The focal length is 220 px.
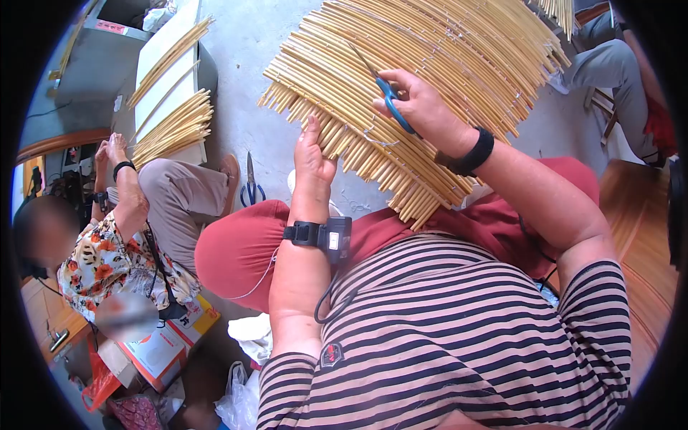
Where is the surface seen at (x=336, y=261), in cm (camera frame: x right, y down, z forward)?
(-1.8, 6.9, 31.9)

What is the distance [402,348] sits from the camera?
0.542ft

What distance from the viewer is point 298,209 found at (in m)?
0.333

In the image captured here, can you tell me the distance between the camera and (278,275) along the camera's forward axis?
1.027 feet

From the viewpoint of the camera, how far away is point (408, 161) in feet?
1.132

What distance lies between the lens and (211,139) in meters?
0.723

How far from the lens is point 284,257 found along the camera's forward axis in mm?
318

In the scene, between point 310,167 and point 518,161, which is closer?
point 518,161

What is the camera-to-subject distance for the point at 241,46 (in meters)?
0.601

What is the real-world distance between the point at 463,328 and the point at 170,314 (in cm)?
74.8

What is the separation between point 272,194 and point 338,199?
0.760 feet

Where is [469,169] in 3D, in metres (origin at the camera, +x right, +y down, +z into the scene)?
(0.142, -0.053, 0.229)

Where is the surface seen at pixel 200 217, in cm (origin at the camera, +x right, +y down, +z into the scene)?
(-73.4, 1.5, 91.0)

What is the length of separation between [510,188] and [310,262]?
0.929ft

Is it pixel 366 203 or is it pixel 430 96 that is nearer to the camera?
pixel 430 96

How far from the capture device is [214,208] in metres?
0.642

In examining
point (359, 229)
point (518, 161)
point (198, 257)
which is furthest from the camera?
point (359, 229)

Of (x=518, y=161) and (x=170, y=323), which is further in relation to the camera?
(x=170, y=323)

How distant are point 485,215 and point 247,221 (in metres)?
0.416

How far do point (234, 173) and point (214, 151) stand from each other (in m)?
0.169

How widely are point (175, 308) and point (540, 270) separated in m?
0.916

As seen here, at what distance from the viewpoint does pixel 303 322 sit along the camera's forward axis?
0.886 ft

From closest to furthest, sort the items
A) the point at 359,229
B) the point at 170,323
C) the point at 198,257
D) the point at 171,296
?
the point at 198,257 < the point at 359,229 < the point at 171,296 < the point at 170,323
